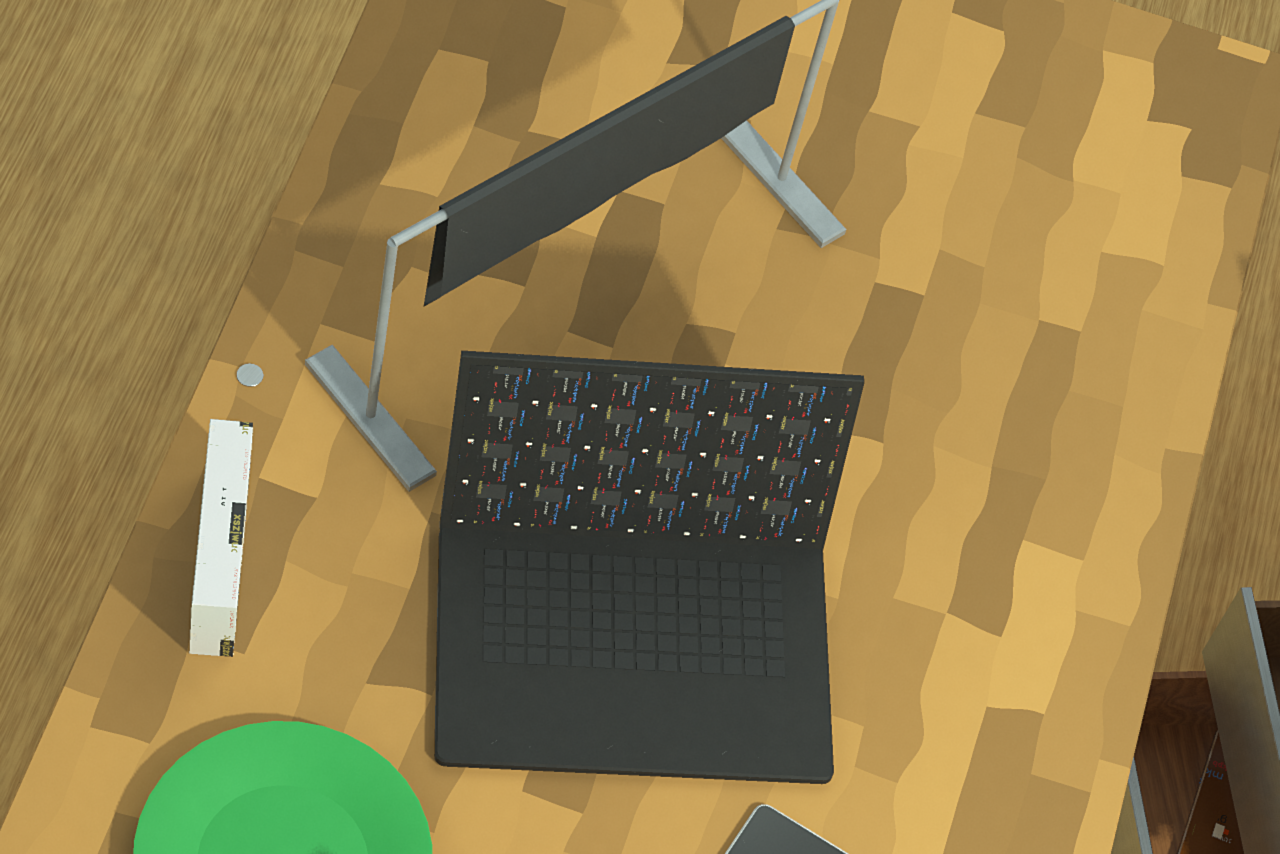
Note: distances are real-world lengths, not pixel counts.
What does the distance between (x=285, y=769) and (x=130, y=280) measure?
1.121 m

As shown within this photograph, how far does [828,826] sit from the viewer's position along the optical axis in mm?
2820

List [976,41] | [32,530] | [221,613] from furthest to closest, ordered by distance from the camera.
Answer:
[32,530] > [976,41] > [221,613]

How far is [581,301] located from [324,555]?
36.4 centimetres

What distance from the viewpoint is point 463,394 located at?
9.164 feet

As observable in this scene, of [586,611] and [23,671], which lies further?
[23,671]

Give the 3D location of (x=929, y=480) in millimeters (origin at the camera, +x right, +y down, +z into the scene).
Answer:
(264, 49, 3017)

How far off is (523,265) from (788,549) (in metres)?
0.379

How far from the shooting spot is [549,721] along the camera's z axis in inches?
111.13

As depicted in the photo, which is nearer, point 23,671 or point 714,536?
point 714,536

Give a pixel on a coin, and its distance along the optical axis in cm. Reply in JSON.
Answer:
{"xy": [250, 375], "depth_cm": 297.4}

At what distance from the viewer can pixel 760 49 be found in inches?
113.95

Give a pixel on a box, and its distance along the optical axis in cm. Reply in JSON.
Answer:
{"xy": [221, 538], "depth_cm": 278.4}

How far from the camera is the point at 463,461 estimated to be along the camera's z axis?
284.9cm

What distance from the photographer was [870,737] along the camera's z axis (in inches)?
113.01

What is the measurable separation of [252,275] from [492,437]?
340mm

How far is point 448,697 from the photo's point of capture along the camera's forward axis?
2.822m

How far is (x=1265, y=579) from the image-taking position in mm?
3754

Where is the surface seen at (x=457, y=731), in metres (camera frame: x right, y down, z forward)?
(-0.155, 0.258, 2.806)
